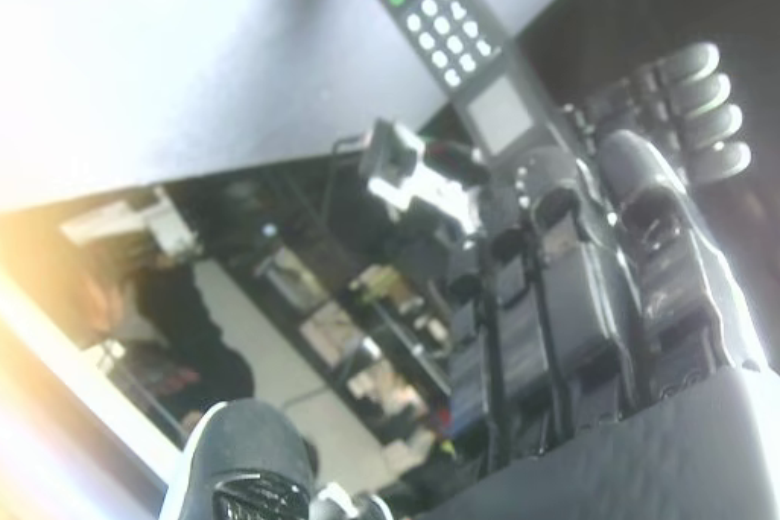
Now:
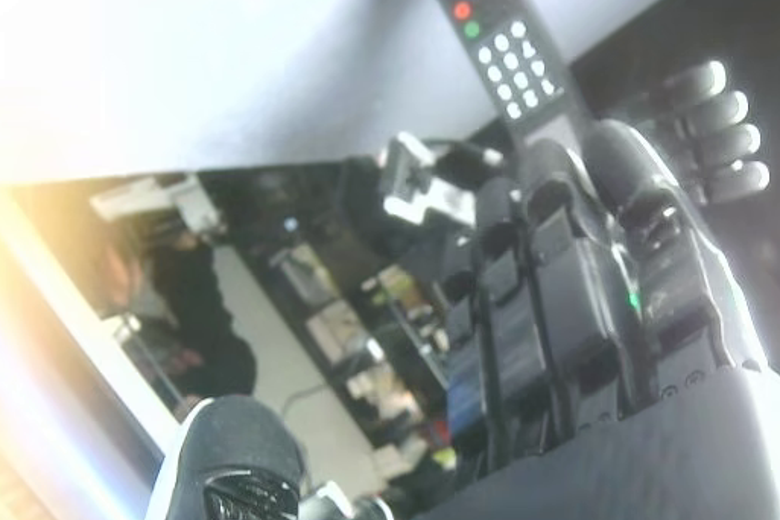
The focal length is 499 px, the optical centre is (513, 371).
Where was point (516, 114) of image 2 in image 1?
[455, 81]
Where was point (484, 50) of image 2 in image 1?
[412, 18]
